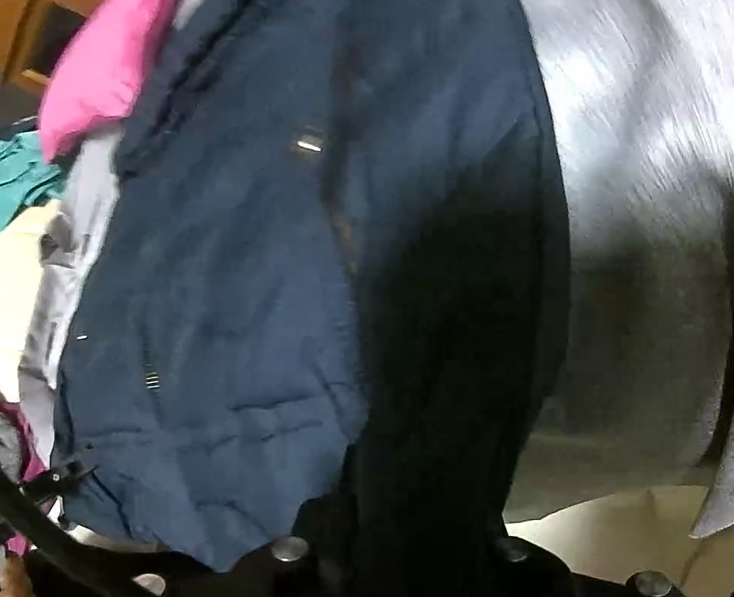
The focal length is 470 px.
The estimated depth of the point at (457, 126) from the camera is 113 mm.
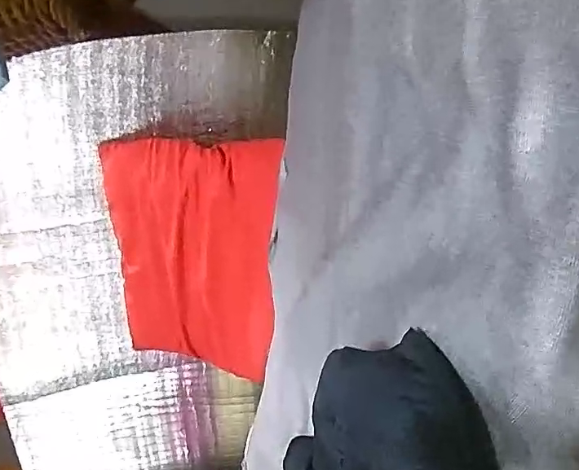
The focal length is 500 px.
The estimated depth of the point at (112, 43) from the camera is 748 mm.
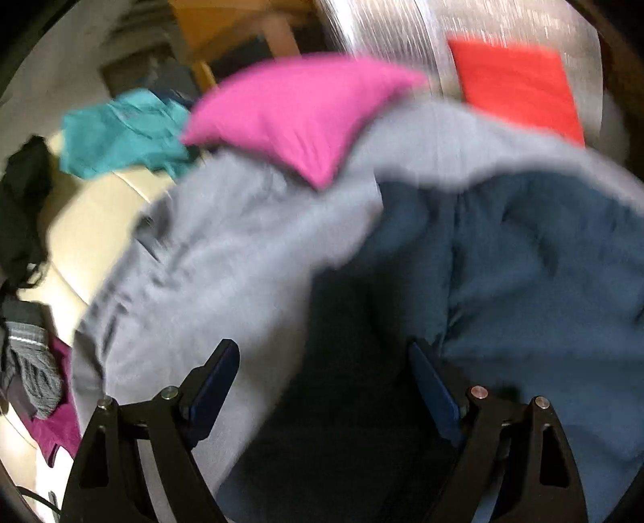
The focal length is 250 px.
The estimated depth of the point at (204, 234) from the camera is 380 mm.
